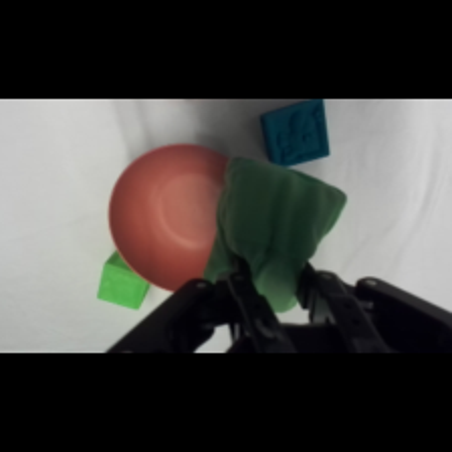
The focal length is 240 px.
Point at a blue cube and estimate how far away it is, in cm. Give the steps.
Position in the image: (295, 134)
Opposite edges: (267, 139), (326, 127)
Size in pixels = sqrt((326 - 267)**2 + (139 - 127)**2) = 60 px
Actual size ~ 5.8 cm
Depth = focal length * actual size / size in pixels = 240 * 5.8 / 60 = 23.2 cm
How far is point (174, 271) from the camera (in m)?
0.33
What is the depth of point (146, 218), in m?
0.32
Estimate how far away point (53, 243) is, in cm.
35.3
